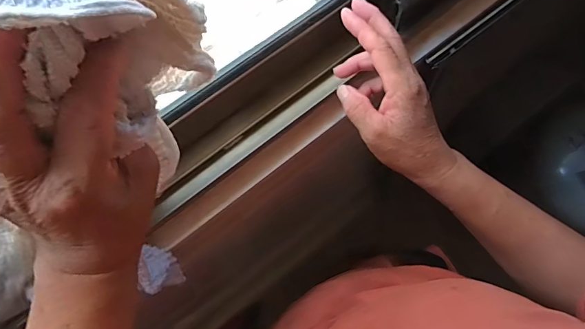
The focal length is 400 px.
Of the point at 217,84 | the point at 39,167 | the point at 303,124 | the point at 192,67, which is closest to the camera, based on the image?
the point at 39,167

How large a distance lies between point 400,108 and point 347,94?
51 mm

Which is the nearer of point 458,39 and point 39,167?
point 39,167

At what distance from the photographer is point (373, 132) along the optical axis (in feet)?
0.997

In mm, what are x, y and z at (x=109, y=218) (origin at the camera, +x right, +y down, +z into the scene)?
(-91, 27, 220)

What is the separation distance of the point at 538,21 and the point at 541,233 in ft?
4.854

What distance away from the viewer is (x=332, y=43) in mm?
413

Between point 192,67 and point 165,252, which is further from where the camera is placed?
point 165,252

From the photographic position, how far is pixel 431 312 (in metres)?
0.239

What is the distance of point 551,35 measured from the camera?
4.685 ft

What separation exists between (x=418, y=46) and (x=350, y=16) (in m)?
0.125

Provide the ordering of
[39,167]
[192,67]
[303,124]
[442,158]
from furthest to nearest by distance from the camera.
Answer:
[303,124]
[442,158]
[192,67]
[39,167]

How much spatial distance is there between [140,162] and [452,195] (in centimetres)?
23.0

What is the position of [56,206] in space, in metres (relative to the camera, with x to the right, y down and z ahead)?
(-0.100, 0.018, 0.191)

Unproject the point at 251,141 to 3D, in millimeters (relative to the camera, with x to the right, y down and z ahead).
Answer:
(-36, -22, 388)

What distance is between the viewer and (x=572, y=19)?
1.308 meters

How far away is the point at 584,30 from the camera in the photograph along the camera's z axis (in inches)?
50.67

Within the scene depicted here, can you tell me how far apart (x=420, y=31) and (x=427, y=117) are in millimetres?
145

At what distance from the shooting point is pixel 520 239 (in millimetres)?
311

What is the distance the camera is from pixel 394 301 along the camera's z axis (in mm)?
280

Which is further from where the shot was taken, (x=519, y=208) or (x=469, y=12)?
(x=469, y=12)

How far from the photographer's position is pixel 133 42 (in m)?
0.189

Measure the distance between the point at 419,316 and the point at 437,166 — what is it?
117 mm
